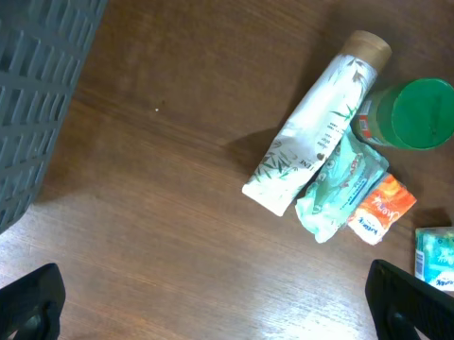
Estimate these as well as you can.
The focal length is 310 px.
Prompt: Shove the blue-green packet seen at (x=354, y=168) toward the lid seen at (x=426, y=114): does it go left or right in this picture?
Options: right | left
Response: right

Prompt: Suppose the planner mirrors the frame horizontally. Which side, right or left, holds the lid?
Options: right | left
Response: left

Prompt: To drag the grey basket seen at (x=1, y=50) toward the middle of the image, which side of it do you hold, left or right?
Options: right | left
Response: right

